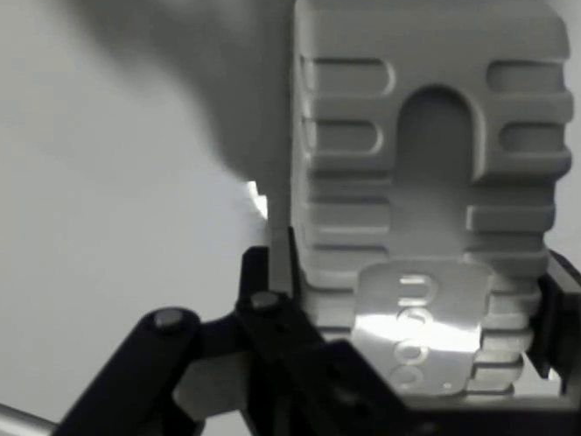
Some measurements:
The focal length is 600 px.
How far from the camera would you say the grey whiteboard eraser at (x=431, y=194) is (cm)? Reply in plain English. Approximately 13.2 cm.
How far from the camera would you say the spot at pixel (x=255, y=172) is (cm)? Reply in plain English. Approximately 17.6 cm.
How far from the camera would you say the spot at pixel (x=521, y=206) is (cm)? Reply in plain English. Approximately 13.3 cm.
